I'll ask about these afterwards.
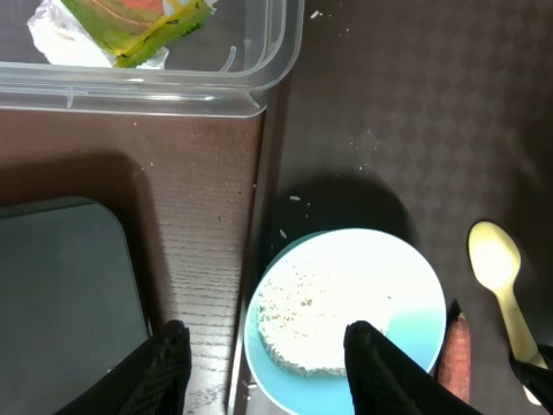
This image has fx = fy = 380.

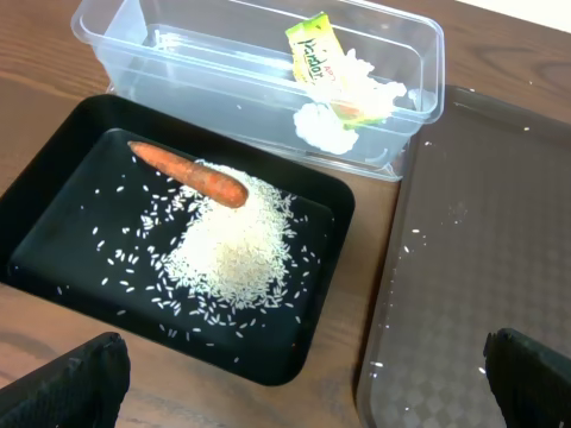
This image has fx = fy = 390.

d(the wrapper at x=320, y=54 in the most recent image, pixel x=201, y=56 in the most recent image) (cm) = 14.0
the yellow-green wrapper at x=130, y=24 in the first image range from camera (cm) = 17.3
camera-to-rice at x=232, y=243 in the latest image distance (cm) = 35.8
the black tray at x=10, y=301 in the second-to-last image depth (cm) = 22.6
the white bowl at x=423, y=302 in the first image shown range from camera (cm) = 23.6
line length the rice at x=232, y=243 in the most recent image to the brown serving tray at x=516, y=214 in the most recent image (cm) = 30.5
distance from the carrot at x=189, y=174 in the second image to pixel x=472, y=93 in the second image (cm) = 35.2
